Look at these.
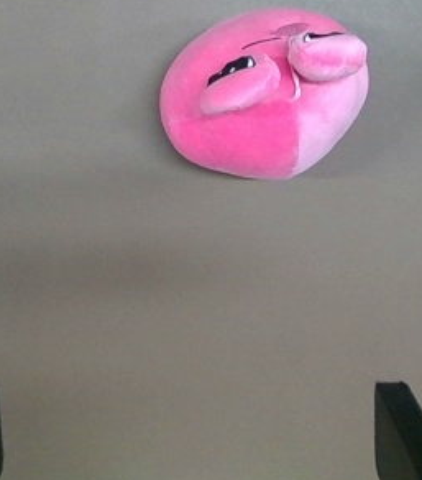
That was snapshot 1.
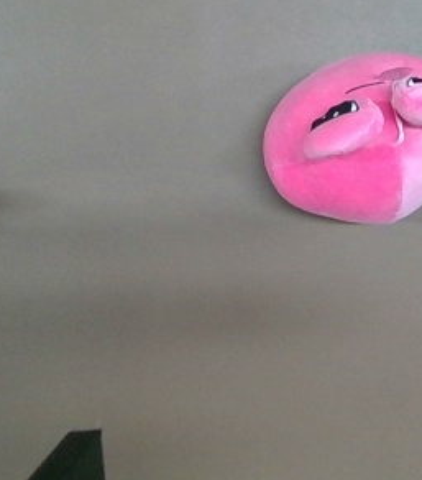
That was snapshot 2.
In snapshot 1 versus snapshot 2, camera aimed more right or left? right
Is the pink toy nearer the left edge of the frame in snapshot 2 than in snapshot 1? no
